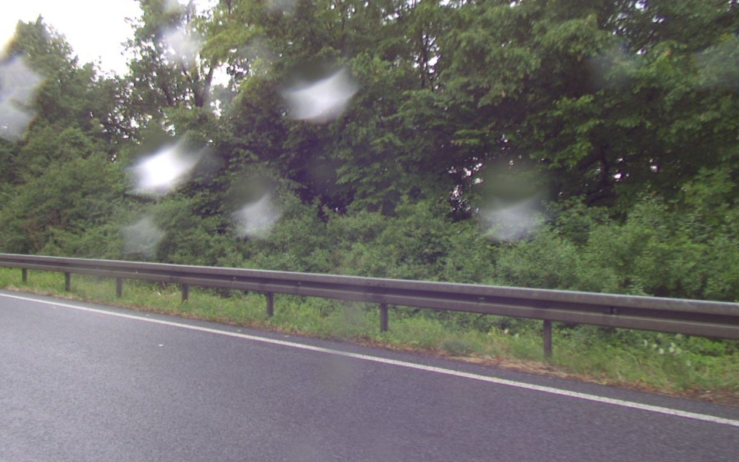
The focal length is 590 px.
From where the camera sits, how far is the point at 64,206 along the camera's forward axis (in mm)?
16579

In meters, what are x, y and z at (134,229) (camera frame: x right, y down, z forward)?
(-5.40, -0.02, 12.94)

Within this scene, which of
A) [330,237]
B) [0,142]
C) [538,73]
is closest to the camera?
[538,73]

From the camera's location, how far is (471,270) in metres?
8.80

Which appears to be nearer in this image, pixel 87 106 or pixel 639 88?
pixel 639 88

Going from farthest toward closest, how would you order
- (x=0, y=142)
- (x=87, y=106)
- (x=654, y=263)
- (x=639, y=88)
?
(x=87, y=106) → (x=0, y=142) → (x=639, y=88) → (x=654, y=263)

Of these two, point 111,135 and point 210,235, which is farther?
point 111,135

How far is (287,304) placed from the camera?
9.45 metres

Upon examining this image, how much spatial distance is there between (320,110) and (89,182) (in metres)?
8.64

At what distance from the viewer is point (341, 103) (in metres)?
12.6

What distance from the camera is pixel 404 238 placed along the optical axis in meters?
10.3

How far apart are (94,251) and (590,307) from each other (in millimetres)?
12304

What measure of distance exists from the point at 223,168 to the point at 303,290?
22.5 ft

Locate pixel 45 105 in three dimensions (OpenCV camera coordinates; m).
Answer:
(-13.62, -5.13, 23.10)

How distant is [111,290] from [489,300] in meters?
8.35

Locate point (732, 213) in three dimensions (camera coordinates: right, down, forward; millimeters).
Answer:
(4846, -240, 8592)

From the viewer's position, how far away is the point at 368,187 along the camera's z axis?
37.8ft

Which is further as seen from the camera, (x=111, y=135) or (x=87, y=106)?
(x=111, y=135)

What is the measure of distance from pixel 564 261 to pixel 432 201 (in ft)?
13.7

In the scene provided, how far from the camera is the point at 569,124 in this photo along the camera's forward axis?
10.2 m

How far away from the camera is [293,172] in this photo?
1319 centimetres

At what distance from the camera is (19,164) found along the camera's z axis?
21.6m

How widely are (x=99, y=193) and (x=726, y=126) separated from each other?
49.7ft
